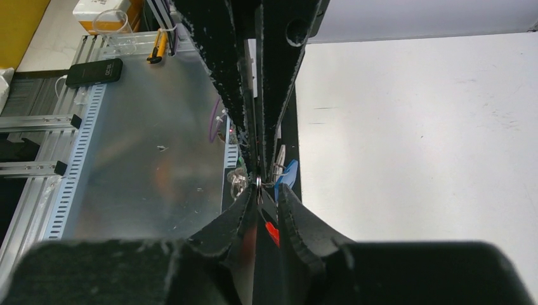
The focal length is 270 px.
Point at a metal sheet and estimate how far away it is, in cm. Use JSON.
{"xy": [146, 159], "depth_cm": 62.7}
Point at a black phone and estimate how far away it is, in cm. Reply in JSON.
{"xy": [94, 72], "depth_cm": 73.6}
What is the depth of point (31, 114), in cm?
170.3
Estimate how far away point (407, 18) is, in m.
0.726
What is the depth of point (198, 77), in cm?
71.5
